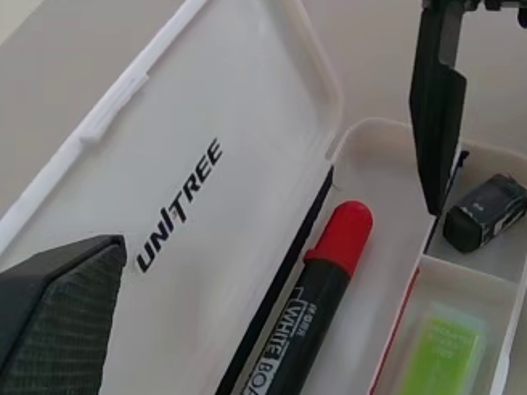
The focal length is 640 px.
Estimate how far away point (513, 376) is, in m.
0.216
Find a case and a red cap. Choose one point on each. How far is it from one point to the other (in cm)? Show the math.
Case: at (204, 159), depth ≈ 20.0 cm
Red cap: at (339, 246), depth ≈ 24.4 cm
Difference across the image ≈ 5.4 cm
Depth difference = 24.4 − 20.0 = 4.4 cm
Distance = √(difference across the image² + depth difference²) = √(5.4² + 4.4²) = 7.0 cm
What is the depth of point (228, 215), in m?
0.213
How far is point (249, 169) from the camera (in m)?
0.222
